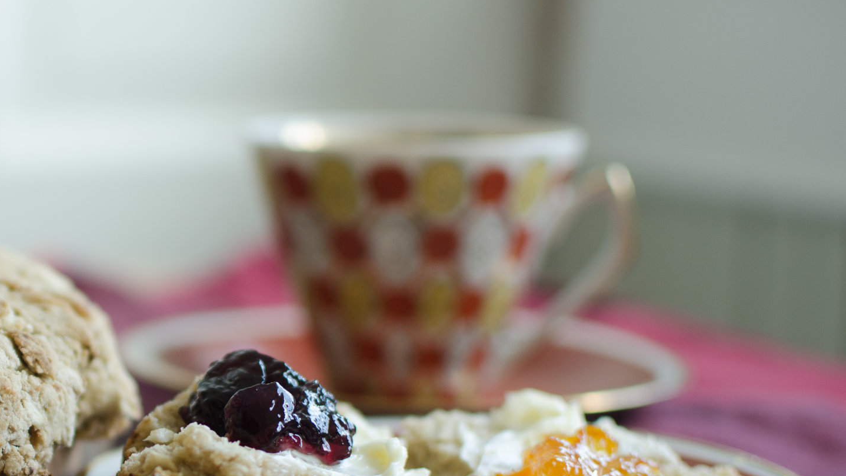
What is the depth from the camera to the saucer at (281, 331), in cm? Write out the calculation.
Edge pixels: (120, 348), (682, 366)
Real span across the view ≈ 12.9 cm
Span in pixels = √((682 − 120)² + (366 − 348)²) = 562 px
Focal length ≈ 2900 px
Distance from the camera = focal length × real span / span in pixels = 2900 × 12.9 / 562 = 66.6 cm
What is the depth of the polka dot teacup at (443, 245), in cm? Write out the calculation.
Edge pixels: (276, 238), (635, 238)
Real span across the view ≈ 8.1 cm
Span in pixels = 635 − 276 = 359 px
Distance from the camera = focal length × real span / span in pixels = 2900 × 8.1 / 359 = 65.4 cm
